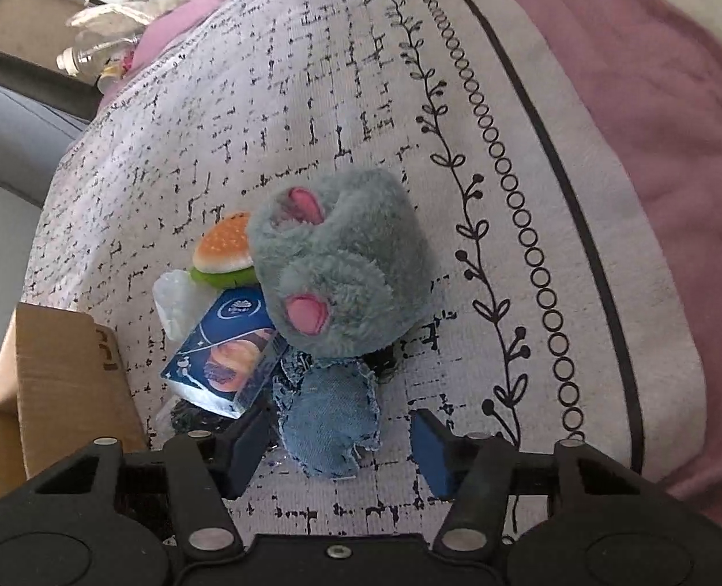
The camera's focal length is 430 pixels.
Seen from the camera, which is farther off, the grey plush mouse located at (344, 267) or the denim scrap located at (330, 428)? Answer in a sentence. Depth comparison of the grey plush mouse located at (344, 267) and the denim scrap located at (330, 428): the farther is the denim scrap.
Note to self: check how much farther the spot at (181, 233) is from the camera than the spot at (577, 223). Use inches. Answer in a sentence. The depth of the spot at (181, 233) exceeds that of the spot at (577, 223) by 5.4 in.
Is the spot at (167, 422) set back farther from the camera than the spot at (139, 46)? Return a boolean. false
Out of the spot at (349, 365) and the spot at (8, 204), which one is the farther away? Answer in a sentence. Between the spot at (8, 204) and the spot at (349, 365), the one that lies farther from the camera is the spot at (8, 204).
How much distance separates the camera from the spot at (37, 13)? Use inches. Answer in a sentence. Relative to the camera, the spot at (37, 13) sits at a depth of 26.2 in.
